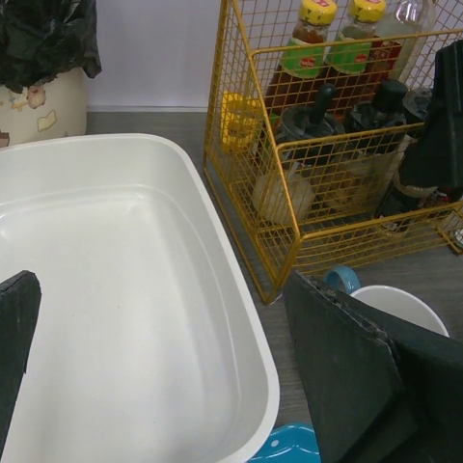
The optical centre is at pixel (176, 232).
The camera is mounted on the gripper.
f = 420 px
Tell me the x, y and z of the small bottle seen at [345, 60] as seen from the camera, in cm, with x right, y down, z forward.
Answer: [16.9, -17.2, 41.3]
